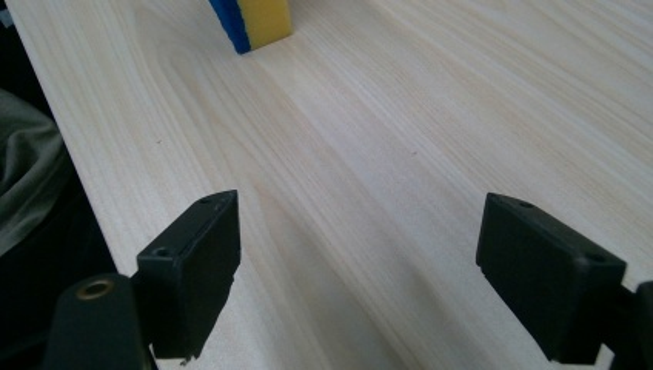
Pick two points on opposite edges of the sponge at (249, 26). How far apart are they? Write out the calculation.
True span ≈ 3.6 cm
Edge pixels: (224, 26), (290, 26)
Span in the image = 290 - 224 = 66 px
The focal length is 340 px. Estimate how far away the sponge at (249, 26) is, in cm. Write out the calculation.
Distance from the camera = focal length * true span / span in the image = 340 * 3.6 / 66 = 18.5 cm
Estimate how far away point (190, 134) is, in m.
0.17
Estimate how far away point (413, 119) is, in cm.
16.3
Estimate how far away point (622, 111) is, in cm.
15.7
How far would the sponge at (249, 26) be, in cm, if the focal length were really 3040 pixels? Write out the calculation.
Distance from the camera = focal length * true span / span in the image = 3040 * 3.6 / 66 = 165.8 cm
